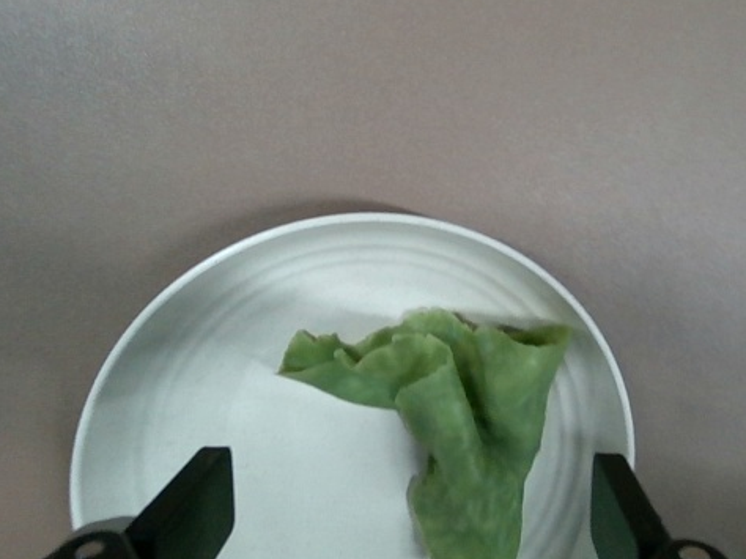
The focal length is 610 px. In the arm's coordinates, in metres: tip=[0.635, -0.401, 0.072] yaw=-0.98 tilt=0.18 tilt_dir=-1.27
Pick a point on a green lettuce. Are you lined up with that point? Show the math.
Green lettuce: at (466, 385)
Where the gripper would land: (396, 402)
Gap right in the image ≈ 0.026 m
Gap up in the image ≈ 0.006 m
Image right, in the arm's axes = (cos(yaw), sin(yaw)) = (cos(-0.98), sin(-0.98)) = (0.557, -0.830)
Image up, in the arm's axes = (-sin(yaw), cos(yaw)) = (0.830, 0.557)
Move = gap right × image right + gap up × image up = 0.026 × (0.557, -0.830) + 0.006 × (0.830, 0.557) = (0.019, -0.018) m
New position = tip + move = (0.635, -0.401) + (0.019, -0.018) = (0.654, -0.419) m
Length of the move = √(0.019² + (-0.018)²) = 0.026 m
Lined up (within 0.02 m)? 0.026 ≥ 0.02, so no
